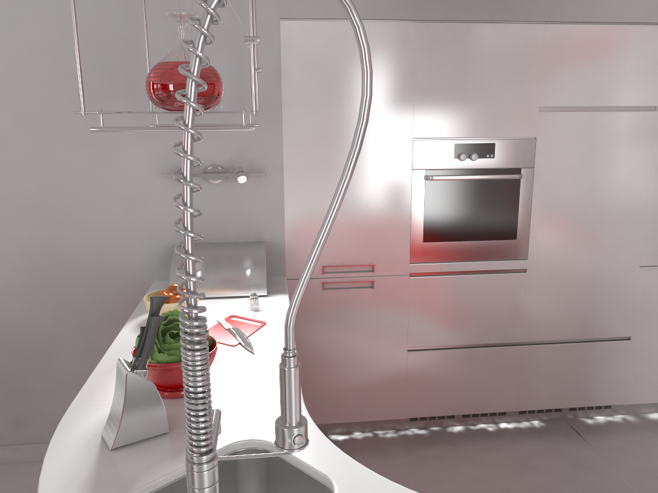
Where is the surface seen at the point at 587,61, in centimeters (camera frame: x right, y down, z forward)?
(120, -86, 265)

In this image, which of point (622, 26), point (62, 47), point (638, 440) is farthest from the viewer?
point (638, 440)

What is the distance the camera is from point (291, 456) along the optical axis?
1.26 m

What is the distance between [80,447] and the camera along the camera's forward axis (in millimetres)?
1298

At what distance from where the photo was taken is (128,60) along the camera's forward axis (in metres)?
2.43

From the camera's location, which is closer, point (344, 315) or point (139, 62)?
point (139, 62)

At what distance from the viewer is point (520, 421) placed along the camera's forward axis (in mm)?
3084

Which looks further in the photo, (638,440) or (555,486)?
(638,440)

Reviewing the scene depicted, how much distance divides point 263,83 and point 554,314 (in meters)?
1.84

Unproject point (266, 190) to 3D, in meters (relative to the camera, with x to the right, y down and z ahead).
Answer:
(-0.29, -0.26, 2.61)

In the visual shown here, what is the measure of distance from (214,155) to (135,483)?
5.42 feet

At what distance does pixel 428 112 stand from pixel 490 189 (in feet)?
1.59

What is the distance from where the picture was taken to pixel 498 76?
8.59ft

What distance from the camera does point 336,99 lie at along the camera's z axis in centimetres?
256

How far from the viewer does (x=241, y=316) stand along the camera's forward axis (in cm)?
214

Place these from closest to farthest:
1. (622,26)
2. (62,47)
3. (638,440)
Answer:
(62,47)
(622,26)
(638,440)

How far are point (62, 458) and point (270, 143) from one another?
164 centimetres

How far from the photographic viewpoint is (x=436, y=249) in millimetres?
2767

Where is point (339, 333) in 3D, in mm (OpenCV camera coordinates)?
(52, 428, 2803)

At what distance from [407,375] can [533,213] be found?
3.35 ft

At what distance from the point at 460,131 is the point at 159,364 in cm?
179

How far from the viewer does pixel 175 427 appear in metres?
1.38
